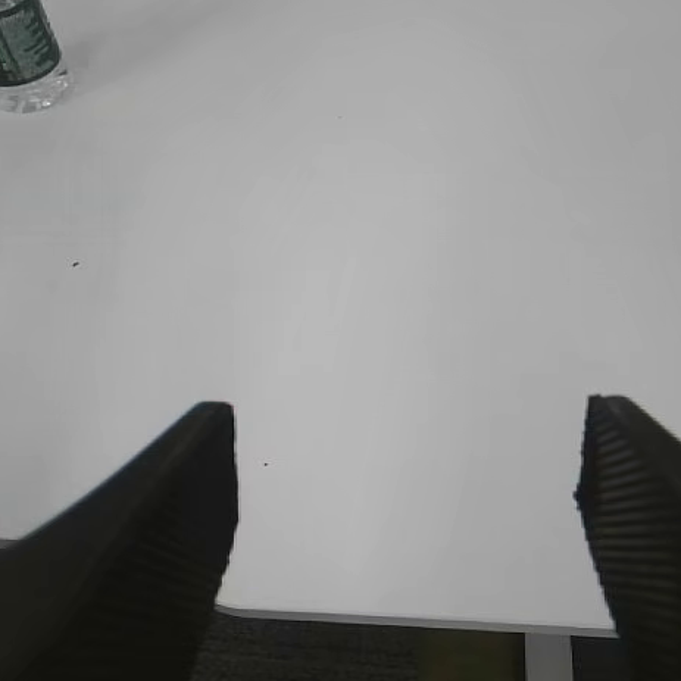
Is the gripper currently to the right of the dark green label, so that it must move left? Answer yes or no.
yes

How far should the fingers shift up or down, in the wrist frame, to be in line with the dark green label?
up 1.2 inches

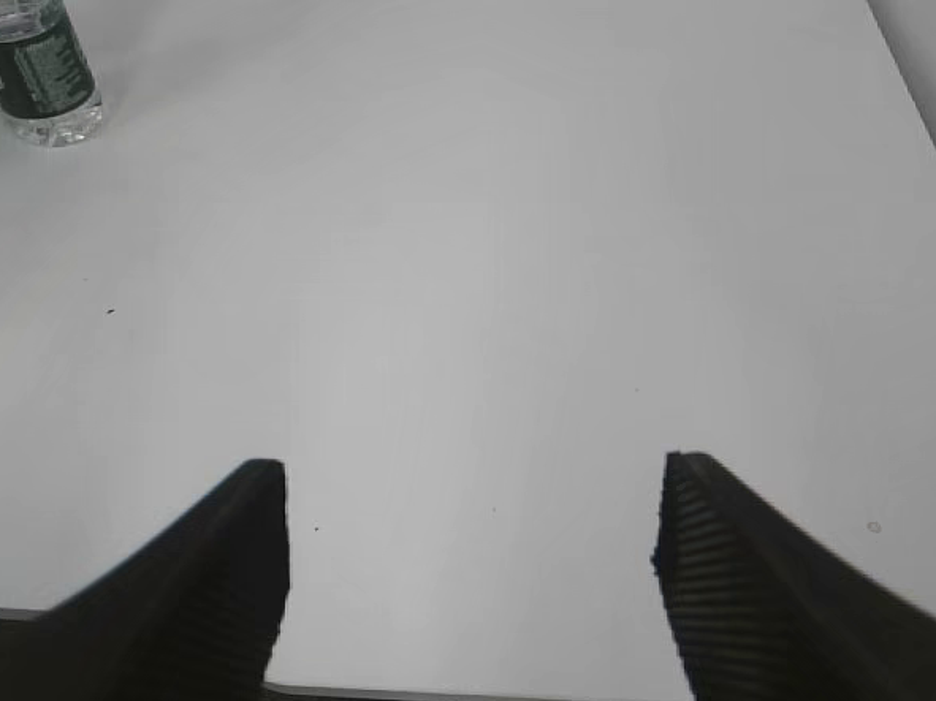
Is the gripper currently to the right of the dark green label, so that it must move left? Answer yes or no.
yes

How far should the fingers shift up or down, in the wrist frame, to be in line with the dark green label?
up 1.3 inches

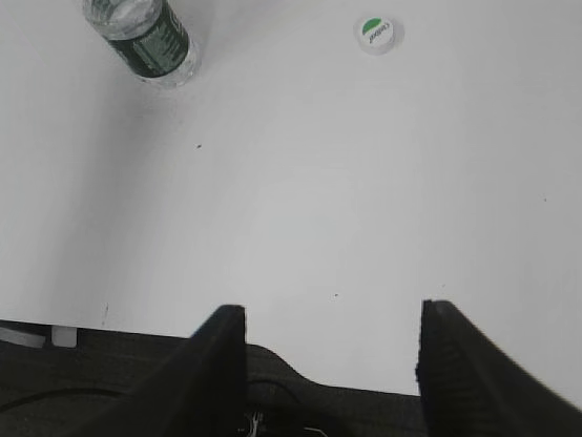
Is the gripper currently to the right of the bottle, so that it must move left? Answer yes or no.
yes

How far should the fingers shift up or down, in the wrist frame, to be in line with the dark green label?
up 1.2 inches

